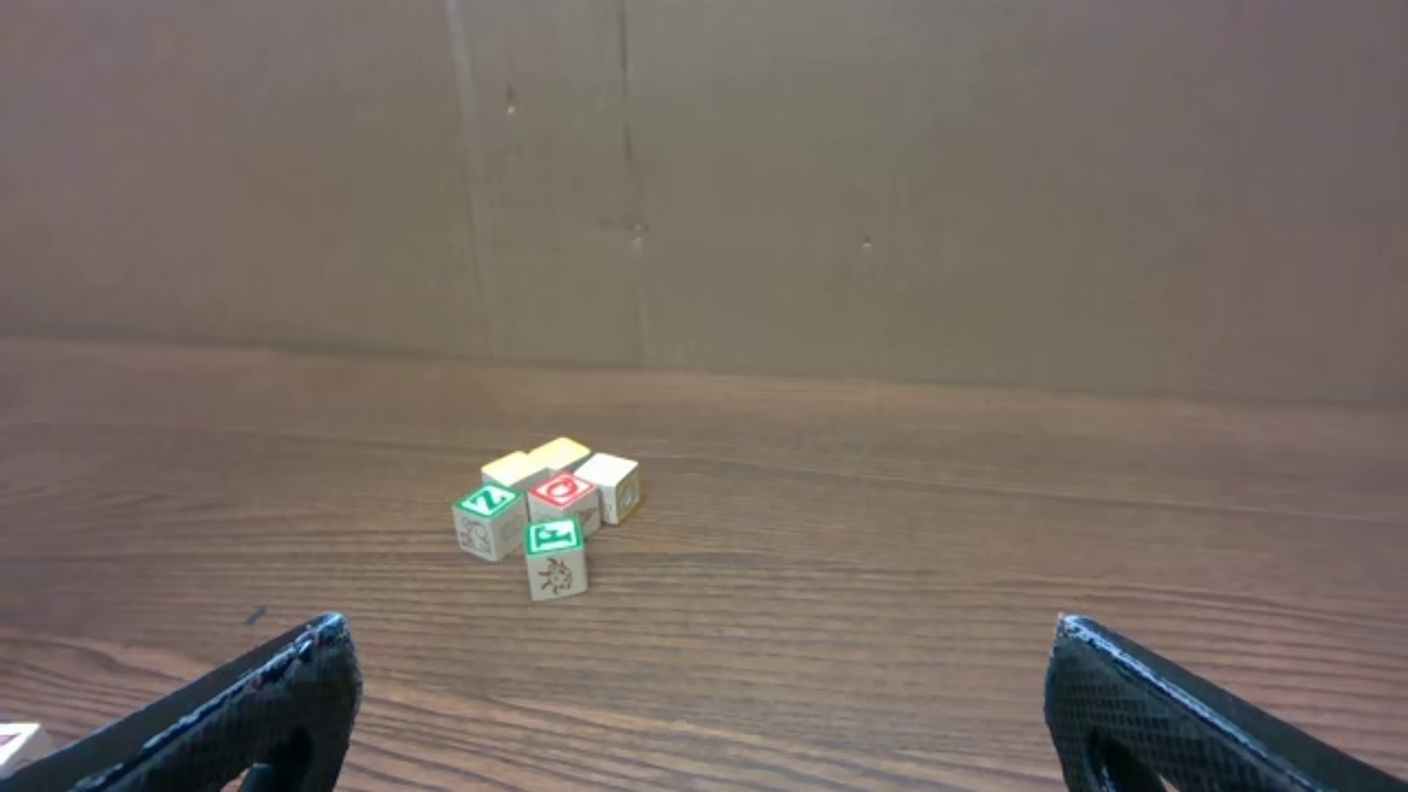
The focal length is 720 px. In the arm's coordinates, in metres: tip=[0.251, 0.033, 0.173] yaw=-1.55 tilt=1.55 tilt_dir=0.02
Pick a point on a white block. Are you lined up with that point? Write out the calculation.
White block: pixel (612, 471)
Where the gripper would land, going straight down: below the picture
Gap right in the picture ≈ -0.056 m
Gap up in the picture ≈ 0.301 m
Picture right, in the arm's axes = (cos(yaw), sin(yaw)) = (cos(-1.55), sin(-1.55)) = (0.021, -1.000)
Picture up, in the arm's axes = (-sin(yaw), cos(yaw)) = (1.000, 0.021)
Move = gap right × picture right + gap up × picture up = -0.056 × (0.021, -1.000) + 0.301 × (1.000, 0.021) = (0.300, 0.062) m
Target = tip + move = (0.251, 0.033) + (0.300, 0.062) = (0.551, 0.095) m
Distance to move = √(0.300² + 0.062²) = 0.306 m
Lined up (within 0.02 m)? 0.306 ≥ 0.02, so no
